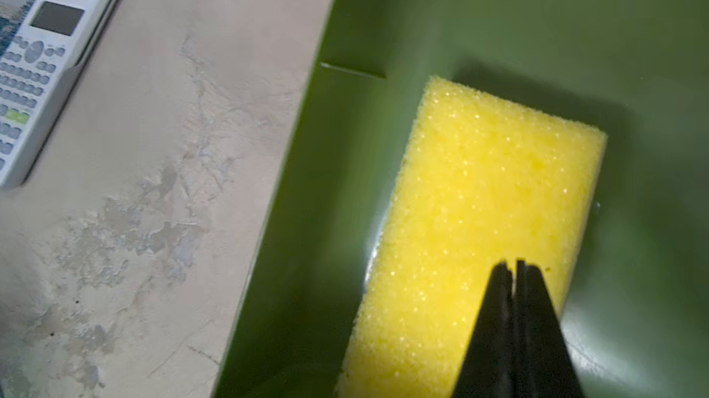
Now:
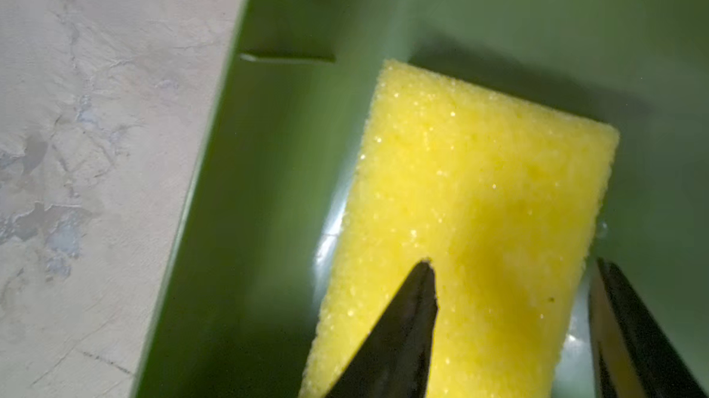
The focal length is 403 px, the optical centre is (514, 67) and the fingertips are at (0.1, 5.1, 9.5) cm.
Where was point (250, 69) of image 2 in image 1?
[326, 75]
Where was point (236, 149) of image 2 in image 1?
[308, 138]
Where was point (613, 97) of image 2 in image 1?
[605, 106]
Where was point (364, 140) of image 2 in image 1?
[411, 136]
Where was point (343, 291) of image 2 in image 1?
[388, 255]
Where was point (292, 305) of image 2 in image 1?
[346, 278]
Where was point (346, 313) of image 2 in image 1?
[389, 273]
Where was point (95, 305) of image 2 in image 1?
[201, 306]
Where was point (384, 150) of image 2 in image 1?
[425, 143]
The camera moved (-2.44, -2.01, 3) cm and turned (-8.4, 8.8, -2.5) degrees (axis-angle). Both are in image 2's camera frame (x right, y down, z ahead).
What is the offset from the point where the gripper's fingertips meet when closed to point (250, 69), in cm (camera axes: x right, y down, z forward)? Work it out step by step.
In image 1: (326, 75)
Lens distortion: small
With the camera's turn undone = (326, 75) rotated by (8.4, -8.8, 2.5) degrees = (243, 3)
Parallax in y = 3 - 69 = -66 px
Pixels from centre = 3 - 67 = -64 px
Depth = (focal length * move down - pixels from centre * move ahead) / parallax = (403 * (-2.01) - (-64) * 3) / (-66) = (-810.03 - (-192)) / (-66) = -618.03 / (-66) = 9.4 cm
Right of the camera = (x - centre x) * depth / focal length = (250 - 514) * 9.4 / 403 = -6.2 cm
Down from the camera = (y - centre y) * depth / focal length = (69 - 67) * 9.4 / 403 = 0.0 cm
From the fingertips = (right, down, depth) - fingertips = (-6.2, 0.0, 9.4) - (0.1, 5.1, 9.5) = (-6.3, -5.1, -0.1) cm
Between the fingers? no
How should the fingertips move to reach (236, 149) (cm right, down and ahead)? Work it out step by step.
In image 1: (308, 138)
Lens distortion: small
With the camera's turn undone = (308, 138) rotated by (8.4, -8.8, 2.5) degrees = (224, 71)
Parallax in y = 71 - 149 = -78 px
Pixels from centre = 71 - 67 = 4 px
Depth = (focal length * move down - pixels from centre * move ahead) / parallax = (403 * (-2.01) - 4 * 3) / (-78) = (-810.03 - 12) / (-78) = -822.03 / (-78) = 10.5 cm
Right of the camera = (x - centre x) * depth / focal length = (236 - 514) * 10.5 / 403 = -7.2 cm
Down from the camera = (y - centre y) * depth / focal length = (149 - 67) * 10.5 / 403 = 2.1 cm
From the fingertips = (right, down, depth) - fingertips = (-7.2, 2.1, 10.5) - (0.1, 5.1, 9.5) = (-7.3, -3.0, 1.0) cm
Between the fingers? no
